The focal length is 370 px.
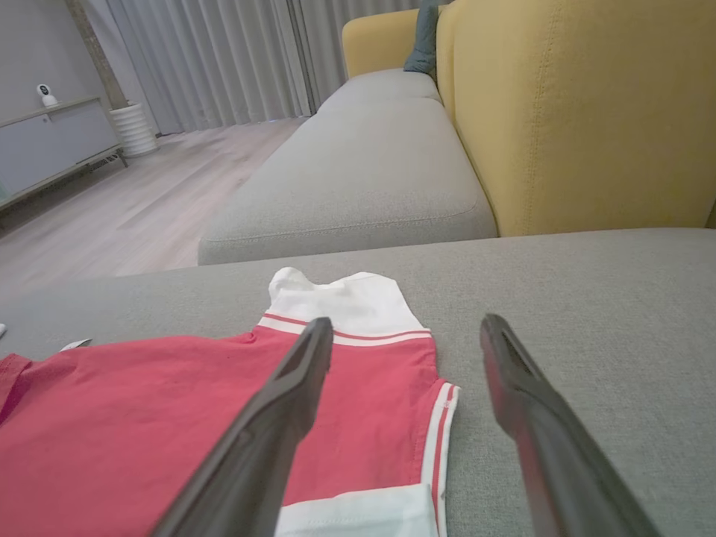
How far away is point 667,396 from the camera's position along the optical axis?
0.726 ft

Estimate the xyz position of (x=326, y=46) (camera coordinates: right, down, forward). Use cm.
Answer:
(-27.1, -197.1, 345.3)

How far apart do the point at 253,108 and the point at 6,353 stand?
3762 mm

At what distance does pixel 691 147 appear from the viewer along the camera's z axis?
0.45 meters

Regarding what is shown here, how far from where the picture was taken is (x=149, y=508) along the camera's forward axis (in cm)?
23.6

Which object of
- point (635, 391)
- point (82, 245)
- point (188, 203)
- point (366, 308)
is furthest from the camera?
point (188, 203)

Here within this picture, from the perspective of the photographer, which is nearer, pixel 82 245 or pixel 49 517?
pixel 49 517

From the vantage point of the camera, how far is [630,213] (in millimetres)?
508

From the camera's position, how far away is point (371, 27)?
2.50 metres

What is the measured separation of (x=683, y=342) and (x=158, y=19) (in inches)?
173.49

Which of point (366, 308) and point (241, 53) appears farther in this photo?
point (241, 53)

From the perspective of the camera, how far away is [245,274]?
19.27 inches

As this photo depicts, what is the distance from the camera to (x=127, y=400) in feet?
1.05

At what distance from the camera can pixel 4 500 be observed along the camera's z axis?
26.5 cm

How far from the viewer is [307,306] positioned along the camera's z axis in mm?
341

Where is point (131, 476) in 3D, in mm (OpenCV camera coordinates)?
(-158, 145, 258)

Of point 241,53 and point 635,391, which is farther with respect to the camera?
point 241,53

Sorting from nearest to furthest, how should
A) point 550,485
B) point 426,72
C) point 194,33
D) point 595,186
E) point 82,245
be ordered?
point 550,485 < point 595,186 < point 82,245 < point 426,72 < point 194,33

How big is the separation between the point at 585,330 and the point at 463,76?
101.8 centimetres

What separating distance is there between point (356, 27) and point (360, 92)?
0.99m

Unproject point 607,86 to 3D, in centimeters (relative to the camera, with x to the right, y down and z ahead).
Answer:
(30.9, -22.8, 43.5)

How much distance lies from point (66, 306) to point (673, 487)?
653mm

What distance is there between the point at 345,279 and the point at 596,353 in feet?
0.81
